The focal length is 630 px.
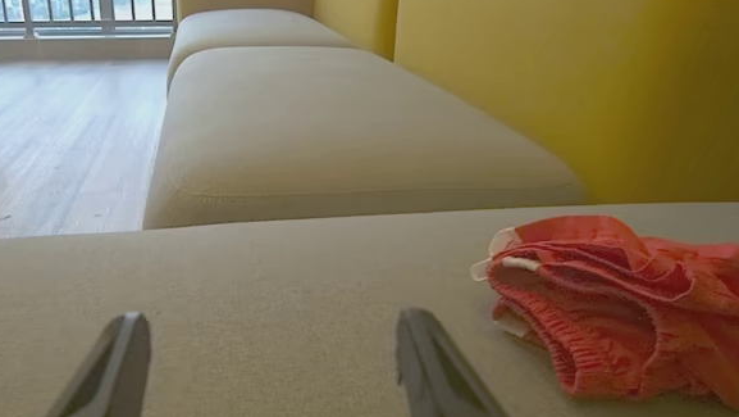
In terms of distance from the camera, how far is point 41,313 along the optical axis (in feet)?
1.224

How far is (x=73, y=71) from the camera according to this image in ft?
11.080

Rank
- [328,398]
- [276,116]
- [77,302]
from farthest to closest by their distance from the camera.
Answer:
1. [276,116]
2. [77,302]
3. [328,398]

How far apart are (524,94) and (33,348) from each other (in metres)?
0.930

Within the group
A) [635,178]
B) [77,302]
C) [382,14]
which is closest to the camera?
[77,302]

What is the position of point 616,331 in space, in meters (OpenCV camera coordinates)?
(0.125, 0.063, 0.335)

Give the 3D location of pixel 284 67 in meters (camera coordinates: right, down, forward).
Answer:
(-0.189, -0.311, 1.412)

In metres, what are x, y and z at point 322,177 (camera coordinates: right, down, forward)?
(-0.059, -0.037, 0.776)

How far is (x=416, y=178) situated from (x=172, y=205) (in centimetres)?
30.4

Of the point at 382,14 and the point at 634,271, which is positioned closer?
the point at 634,271

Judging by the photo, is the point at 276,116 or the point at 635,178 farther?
the point at 276,116

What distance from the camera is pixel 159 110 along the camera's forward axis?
8.649ft

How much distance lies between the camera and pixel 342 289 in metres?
0.424

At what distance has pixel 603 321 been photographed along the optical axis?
0.340 meters

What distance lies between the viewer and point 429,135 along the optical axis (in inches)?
36.54

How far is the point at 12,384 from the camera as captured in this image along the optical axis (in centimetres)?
30.6

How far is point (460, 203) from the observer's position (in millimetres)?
811

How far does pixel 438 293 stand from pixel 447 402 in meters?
0.343

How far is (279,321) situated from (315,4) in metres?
2.763

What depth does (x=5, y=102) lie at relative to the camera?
8.546ft

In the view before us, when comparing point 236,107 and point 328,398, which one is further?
point 236,107

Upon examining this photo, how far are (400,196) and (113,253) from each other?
0.400 meters

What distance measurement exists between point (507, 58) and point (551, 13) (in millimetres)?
140
